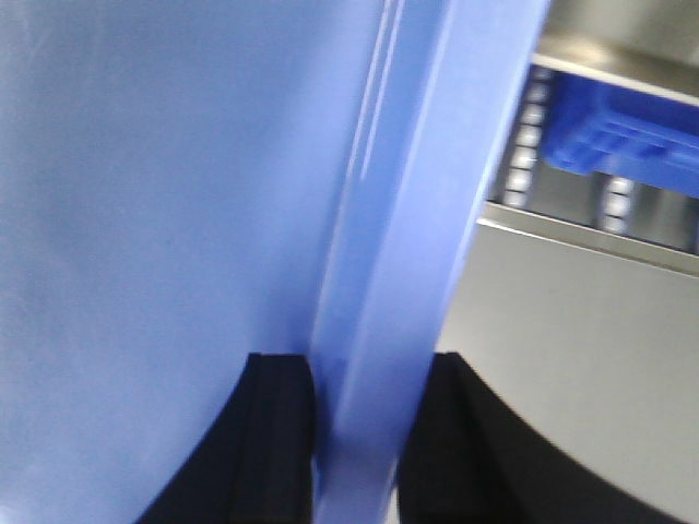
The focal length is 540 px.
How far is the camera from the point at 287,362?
105 millimetres

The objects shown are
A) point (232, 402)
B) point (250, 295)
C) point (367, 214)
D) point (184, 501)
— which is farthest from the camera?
point (250, 295)

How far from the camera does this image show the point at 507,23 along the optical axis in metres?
0.082

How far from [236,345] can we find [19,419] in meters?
0.066

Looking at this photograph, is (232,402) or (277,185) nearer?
(232,402)

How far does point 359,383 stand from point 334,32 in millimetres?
99

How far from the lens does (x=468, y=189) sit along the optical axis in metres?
0.086

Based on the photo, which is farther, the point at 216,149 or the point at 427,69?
the point at 216,149

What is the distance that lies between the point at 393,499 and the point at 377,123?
7.5 centimetres

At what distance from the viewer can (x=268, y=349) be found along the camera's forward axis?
14.8 cm

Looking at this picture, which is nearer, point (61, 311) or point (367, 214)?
point (367, 214)

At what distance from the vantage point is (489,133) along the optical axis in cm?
8.4

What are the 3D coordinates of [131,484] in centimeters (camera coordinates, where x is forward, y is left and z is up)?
(15.3, 6.1, -6.7)

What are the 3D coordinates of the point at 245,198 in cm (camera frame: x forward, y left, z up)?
(15.2, 2.9, 1.3)

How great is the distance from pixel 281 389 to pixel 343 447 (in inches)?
0.59

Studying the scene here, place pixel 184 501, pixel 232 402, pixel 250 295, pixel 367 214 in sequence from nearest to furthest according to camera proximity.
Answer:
pixel 184 501 → pixel 232 402 → pixel 367 214 → pixel 250 295

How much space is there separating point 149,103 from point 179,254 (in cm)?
4.4

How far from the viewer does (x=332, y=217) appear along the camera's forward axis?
0.478ft

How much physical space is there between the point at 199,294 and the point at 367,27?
8.6 cm

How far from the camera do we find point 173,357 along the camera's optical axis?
5.99 inches

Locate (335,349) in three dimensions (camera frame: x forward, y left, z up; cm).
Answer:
(10.5, 0.3, -2.1)

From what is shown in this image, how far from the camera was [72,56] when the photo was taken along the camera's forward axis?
0.155 meters

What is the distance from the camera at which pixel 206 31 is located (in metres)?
0.154
